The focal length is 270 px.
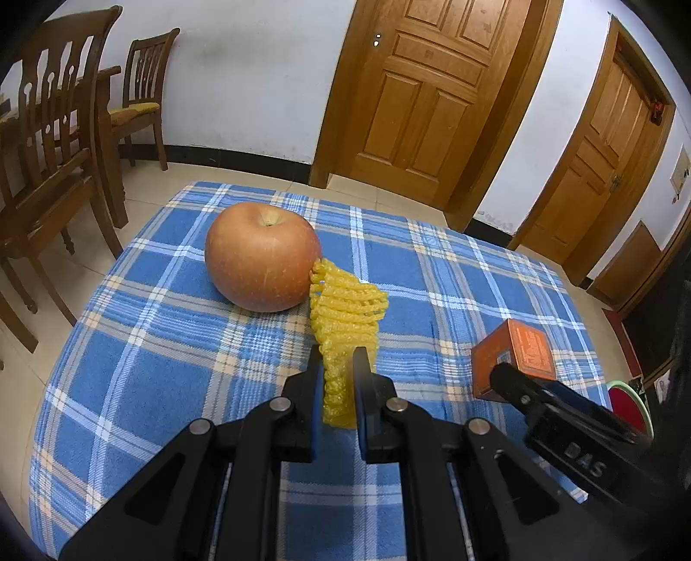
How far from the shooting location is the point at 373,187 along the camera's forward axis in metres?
1.61

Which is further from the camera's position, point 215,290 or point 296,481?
point 215,290

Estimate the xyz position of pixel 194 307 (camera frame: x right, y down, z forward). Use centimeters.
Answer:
(-10.1, 1.5, 16.1)

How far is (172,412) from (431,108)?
165.5 cm

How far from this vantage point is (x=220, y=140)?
127.1 cm

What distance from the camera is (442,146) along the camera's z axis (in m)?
1.36

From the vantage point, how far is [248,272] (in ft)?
0.45

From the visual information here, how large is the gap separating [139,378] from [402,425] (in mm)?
147

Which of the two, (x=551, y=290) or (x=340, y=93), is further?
(x=340, y=93)

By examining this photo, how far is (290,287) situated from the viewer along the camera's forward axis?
0.15m

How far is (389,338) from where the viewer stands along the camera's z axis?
18.2 centimetres

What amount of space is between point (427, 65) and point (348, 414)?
1.63 meters

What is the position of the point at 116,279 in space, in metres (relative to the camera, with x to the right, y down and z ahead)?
(-0.179, -0.005, 0.155)

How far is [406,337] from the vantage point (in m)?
0.18

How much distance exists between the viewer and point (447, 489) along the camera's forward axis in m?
0.04

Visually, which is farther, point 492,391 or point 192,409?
point 492,391

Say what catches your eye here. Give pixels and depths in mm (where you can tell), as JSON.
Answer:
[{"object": "yellow foam fruit net", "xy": [346, 319]}, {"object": "blue plaid tablecloth", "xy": [151, 367], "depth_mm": 124}, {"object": "red apple", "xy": [264, 257], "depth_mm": 136}, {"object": "orange box", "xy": [517, 360], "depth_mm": 135}]

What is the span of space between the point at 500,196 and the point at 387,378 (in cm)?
161.0
